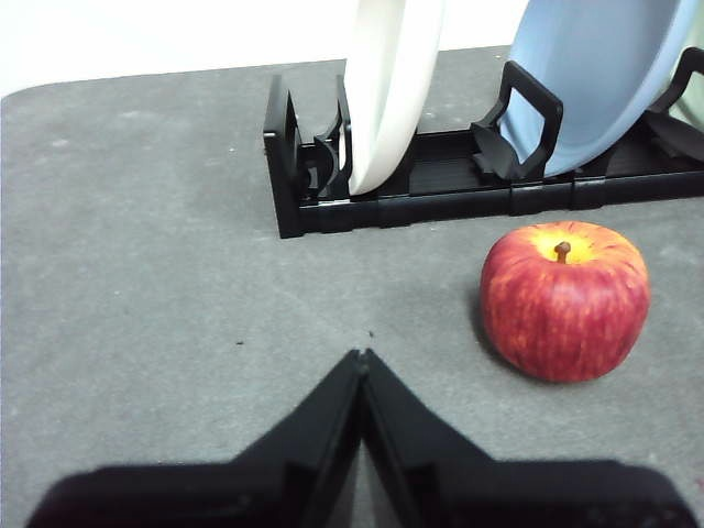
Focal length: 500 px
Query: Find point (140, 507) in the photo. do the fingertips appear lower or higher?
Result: Higher.
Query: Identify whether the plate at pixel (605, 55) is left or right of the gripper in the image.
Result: Right.
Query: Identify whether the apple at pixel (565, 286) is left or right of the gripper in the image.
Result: Right.
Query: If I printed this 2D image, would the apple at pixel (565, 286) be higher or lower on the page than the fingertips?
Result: Higher.
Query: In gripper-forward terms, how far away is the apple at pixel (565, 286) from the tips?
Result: 8.9cm.
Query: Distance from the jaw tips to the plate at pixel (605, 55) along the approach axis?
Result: 27.2cm.
